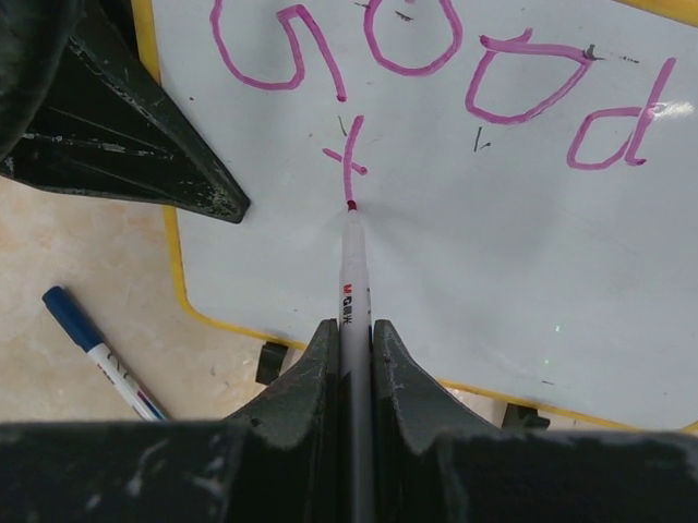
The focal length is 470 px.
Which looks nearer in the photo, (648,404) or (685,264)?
(685,264)

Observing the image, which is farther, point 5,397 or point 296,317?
point 5,397

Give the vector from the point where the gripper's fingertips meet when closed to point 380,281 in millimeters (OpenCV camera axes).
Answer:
(10, -12, 68)

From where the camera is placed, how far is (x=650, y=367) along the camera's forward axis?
22.4cm

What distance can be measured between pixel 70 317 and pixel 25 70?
9.60 inches

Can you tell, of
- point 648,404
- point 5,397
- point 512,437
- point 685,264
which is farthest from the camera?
point 5,397

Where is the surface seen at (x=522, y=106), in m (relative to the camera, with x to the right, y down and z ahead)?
(0.054, -0.048, 0.143)

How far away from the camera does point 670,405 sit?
0.804ft

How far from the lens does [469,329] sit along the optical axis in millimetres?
230

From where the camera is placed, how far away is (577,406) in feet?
0.865

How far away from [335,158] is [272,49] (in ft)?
0.138

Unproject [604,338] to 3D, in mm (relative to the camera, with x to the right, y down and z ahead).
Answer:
(121, 36, 215)

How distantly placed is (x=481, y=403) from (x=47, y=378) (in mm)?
262

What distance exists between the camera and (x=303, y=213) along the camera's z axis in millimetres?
195

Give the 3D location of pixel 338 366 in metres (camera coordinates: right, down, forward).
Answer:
(-0.002, 0.023, 0.105)

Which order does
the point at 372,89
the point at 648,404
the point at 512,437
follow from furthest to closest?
the point at 648,404 > the point at 372,89 > the point at 512,437

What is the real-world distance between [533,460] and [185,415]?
0.290m

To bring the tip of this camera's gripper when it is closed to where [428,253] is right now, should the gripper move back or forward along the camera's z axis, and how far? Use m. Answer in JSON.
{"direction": "forward", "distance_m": 0.049}

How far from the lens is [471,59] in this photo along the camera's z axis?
0.447 ft

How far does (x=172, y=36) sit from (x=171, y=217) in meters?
0.083

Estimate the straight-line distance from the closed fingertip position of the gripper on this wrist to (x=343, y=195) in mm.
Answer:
59

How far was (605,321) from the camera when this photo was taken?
206mm

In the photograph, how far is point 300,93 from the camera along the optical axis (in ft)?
0.511

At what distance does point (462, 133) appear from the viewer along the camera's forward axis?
0.154 m

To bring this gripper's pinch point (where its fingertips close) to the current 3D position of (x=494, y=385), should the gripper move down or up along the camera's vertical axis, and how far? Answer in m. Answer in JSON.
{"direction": "down", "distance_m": 0.049}

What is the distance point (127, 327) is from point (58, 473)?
28.0 cm
